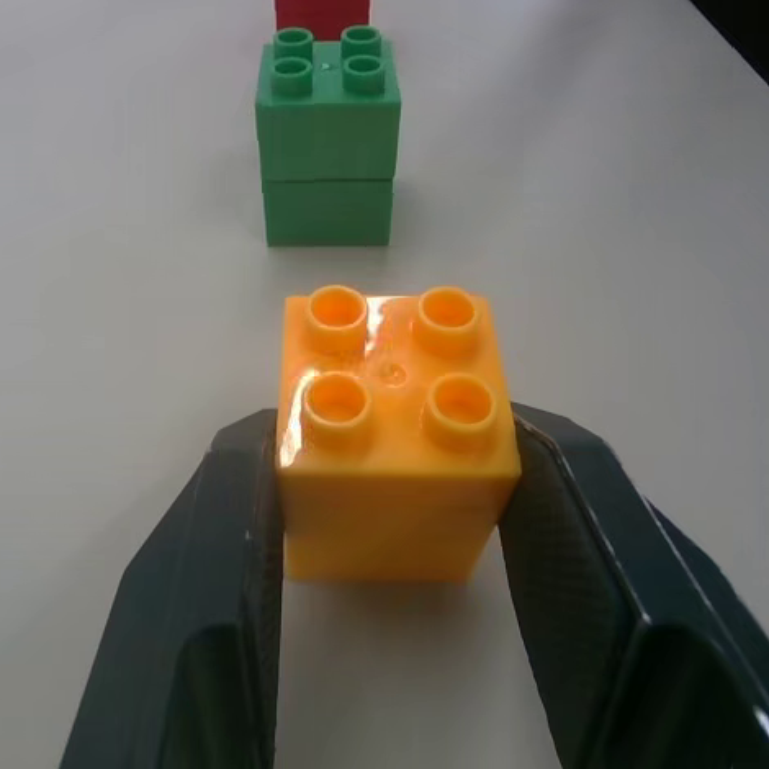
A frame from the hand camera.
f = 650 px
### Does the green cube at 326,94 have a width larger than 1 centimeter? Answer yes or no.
yes

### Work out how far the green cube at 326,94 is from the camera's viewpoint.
approximately 13.5 centimeters

